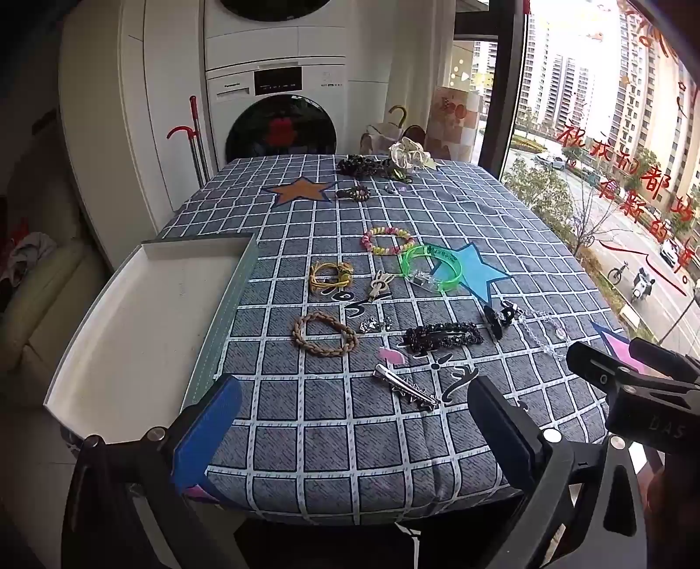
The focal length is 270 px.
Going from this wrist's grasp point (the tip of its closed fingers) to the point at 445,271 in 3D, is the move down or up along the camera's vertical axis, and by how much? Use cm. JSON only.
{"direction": "up", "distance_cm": 7.1}

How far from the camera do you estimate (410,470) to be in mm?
168

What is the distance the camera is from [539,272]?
0.34 meters

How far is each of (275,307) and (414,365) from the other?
155mm

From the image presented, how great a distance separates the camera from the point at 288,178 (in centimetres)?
54.5

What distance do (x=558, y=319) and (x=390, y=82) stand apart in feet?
4.30

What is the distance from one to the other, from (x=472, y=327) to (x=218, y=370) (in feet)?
0.85

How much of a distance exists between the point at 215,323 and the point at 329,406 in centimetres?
12.6

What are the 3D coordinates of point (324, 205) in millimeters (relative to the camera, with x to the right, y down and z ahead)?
(-49, -165, 450)

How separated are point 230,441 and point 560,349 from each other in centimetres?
35.3

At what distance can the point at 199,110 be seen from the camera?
76.2cm

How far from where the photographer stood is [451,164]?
68.1 cm

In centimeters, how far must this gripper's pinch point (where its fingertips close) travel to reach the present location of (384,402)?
9.8

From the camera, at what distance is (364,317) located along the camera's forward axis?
27.5cm

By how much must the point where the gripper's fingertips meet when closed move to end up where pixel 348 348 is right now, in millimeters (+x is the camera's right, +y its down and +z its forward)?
(-3, 10, 113)

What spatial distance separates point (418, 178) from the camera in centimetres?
56.2

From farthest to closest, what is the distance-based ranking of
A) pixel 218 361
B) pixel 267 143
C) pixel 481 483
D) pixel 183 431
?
pixel 267 143 → pixel 218 361 → pixel 481 483 → pixel 183 431

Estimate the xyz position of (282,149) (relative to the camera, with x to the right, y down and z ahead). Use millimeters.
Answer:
(-303, -646, 1012)

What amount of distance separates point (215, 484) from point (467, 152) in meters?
1.05

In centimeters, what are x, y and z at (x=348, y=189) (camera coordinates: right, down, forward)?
(-0.8, -20.6, 47.7)

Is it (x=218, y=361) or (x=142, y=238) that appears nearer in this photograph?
(x=218, y=361)

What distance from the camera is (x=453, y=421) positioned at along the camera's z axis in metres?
0.20

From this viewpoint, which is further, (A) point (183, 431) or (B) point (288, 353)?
(B) point (288, 353)

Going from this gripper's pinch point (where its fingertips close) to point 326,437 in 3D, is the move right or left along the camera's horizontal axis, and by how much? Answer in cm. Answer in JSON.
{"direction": "left", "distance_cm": 2.0}

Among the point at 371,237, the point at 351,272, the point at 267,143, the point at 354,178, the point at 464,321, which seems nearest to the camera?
the point at 464,321

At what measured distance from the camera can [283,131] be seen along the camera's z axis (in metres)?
0.96
